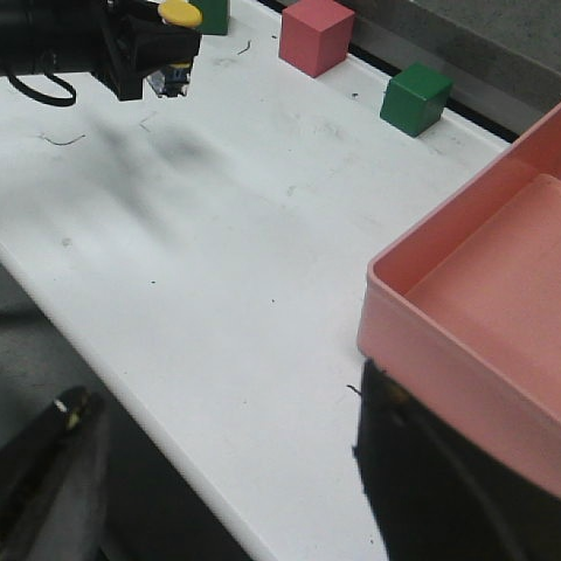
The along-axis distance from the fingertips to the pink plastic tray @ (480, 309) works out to 34.5 cm.
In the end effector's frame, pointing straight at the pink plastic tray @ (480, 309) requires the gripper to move down.
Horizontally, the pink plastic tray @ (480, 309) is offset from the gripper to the right.
